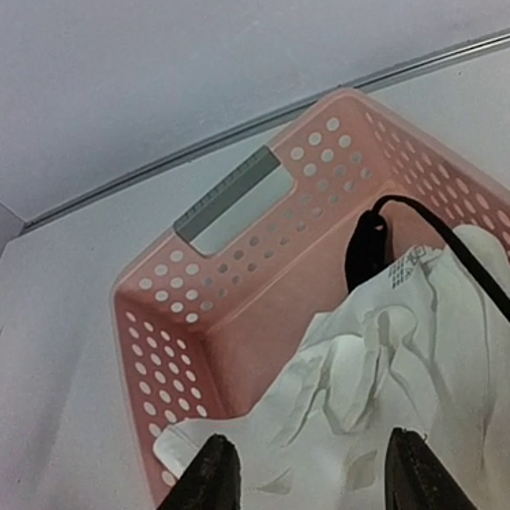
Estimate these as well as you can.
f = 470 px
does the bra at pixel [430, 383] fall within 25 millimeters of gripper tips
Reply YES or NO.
NO

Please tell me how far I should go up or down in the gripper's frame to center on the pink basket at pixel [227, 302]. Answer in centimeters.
down: 11.2

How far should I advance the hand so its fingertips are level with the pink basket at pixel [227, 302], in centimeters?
21.0

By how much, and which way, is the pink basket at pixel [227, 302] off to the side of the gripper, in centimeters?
left: 6.1

